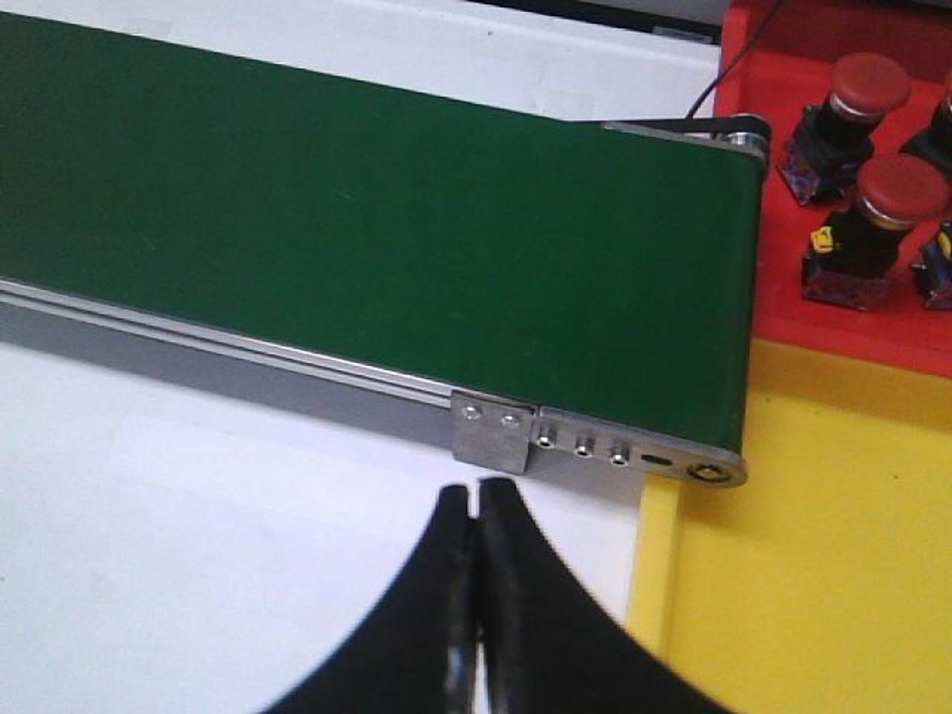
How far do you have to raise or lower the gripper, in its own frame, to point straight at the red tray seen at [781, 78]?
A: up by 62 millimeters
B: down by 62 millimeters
A

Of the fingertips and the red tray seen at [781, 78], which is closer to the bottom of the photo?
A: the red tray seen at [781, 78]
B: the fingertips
B

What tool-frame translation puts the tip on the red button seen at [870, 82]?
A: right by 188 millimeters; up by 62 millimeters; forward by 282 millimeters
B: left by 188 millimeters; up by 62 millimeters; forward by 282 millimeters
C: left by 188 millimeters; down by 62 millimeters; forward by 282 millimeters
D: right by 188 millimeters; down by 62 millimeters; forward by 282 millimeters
A

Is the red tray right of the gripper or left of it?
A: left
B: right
B

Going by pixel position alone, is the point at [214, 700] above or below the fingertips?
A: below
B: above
A

